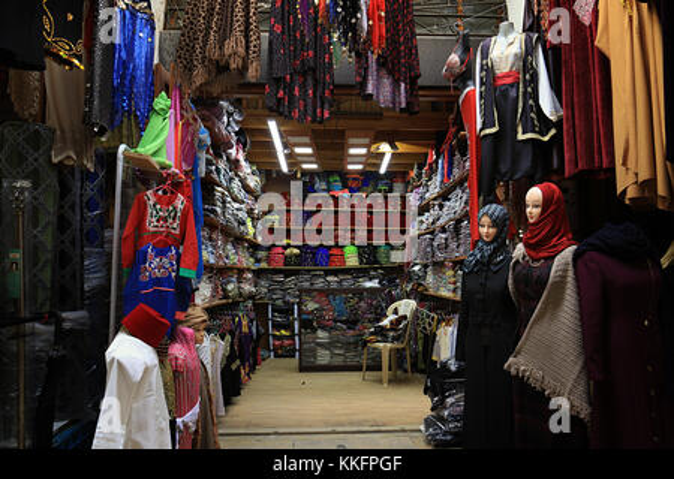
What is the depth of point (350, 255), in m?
8.090
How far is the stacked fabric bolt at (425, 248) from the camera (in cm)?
627.0
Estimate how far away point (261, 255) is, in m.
7.998
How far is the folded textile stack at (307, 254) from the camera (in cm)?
810.2
